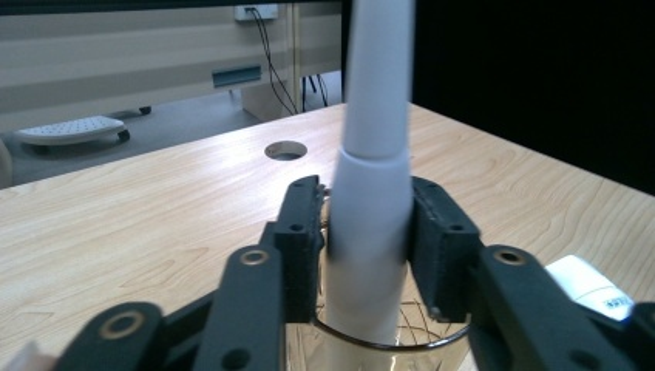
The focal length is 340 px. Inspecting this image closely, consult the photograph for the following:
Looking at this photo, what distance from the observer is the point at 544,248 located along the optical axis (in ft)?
0.882

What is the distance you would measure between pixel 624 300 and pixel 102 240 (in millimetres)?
351

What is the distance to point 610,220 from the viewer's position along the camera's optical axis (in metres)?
0.301

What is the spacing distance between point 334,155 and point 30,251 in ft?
0.925

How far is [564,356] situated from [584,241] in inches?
11.64

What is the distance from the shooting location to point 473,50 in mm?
885

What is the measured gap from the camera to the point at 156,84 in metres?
1.178

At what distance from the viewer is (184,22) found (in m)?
1.135

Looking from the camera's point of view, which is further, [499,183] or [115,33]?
[115,33]

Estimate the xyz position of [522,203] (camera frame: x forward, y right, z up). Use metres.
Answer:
(0.320, 0.187, -0.017)

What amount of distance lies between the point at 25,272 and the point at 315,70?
1.414 metres

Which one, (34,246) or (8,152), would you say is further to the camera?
(8,152)

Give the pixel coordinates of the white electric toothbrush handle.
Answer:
(371, 224)

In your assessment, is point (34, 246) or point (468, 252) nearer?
point (468, 252)

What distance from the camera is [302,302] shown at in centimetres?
7.5

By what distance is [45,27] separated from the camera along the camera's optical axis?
0.933m

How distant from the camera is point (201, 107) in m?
1.927

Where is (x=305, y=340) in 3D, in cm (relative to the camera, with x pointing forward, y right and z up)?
(8.9, -0.6, -4.1)
